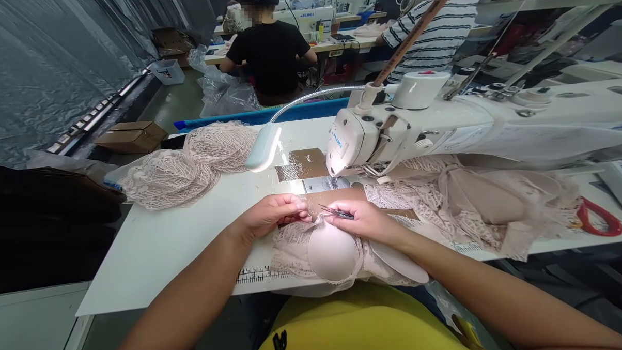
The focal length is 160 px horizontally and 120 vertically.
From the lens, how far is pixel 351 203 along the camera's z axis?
27.0cm

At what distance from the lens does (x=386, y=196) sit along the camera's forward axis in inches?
14.13

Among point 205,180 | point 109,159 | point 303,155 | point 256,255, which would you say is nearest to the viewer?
point 256,255

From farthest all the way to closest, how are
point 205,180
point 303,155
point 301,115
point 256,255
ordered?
point 301,115 > point 303,155 > point 205,180 > point 256,255

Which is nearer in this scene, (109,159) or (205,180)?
(205,180)

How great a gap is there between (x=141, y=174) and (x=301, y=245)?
379mm

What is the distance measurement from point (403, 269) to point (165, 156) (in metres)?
0.502

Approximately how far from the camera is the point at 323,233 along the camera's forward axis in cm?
27.9

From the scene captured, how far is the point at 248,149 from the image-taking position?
391mm

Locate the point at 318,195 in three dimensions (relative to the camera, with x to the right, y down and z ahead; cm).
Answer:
(1.5, 5.8, 35.6)

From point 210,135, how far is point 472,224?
21.78 inches

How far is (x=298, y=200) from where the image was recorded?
28.0 centimetres

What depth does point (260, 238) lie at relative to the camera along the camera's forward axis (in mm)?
290

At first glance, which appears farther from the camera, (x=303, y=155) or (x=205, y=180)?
(x=303, y=155)

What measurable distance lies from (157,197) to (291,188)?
28.2cm

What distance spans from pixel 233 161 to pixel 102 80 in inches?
88.42

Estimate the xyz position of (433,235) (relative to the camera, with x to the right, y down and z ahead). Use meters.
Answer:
(0.210, 0.138, 0.317)

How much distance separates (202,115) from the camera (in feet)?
4.262

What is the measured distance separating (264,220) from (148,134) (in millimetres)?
1954

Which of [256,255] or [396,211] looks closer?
[256,255]

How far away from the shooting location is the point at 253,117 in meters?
0.571

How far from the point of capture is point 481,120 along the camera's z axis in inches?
7.73

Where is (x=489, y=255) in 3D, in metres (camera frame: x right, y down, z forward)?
(0.285, 0.171, 0.308)
